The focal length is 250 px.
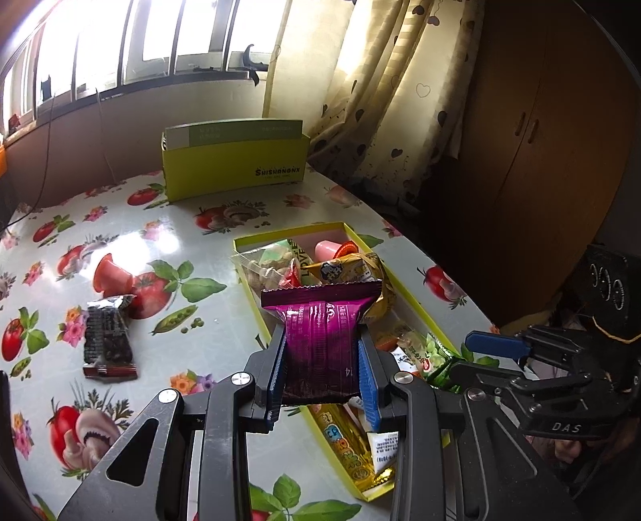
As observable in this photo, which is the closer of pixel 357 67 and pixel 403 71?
pixel 357 67

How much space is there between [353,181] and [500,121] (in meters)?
0.629

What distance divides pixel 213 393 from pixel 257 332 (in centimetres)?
16.2

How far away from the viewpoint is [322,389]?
97mm

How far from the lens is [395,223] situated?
68.7 centimetres

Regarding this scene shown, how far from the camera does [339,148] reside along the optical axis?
71.6 centimetres

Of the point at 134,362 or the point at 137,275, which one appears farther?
the point at 137,275

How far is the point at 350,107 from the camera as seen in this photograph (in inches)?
21.91

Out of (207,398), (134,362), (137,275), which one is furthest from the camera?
(137,275)

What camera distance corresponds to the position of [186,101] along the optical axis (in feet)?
1.455

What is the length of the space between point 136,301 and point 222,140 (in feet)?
0.907

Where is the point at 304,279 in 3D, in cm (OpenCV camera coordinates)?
(-1.3, 1.0, 22.7)

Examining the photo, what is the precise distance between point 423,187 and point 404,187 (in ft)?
0.394

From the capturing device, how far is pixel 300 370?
0.327 ft

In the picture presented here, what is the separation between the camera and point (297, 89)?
47.0 centimetres

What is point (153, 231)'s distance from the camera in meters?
0.299

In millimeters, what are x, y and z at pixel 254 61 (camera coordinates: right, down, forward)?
(-181, -586, 492)

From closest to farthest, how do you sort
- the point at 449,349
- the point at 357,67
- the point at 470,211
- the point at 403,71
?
the point at 449,349 → the point at 357,67 → the point at 403,71 → the point at 470,211

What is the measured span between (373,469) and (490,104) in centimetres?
106.8

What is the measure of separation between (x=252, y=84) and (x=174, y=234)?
0.473 metres

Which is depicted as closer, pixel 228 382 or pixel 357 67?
pixel 228 382

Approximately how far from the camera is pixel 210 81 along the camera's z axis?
0.438 metres

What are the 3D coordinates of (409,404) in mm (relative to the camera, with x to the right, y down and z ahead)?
(28, 42, 65)
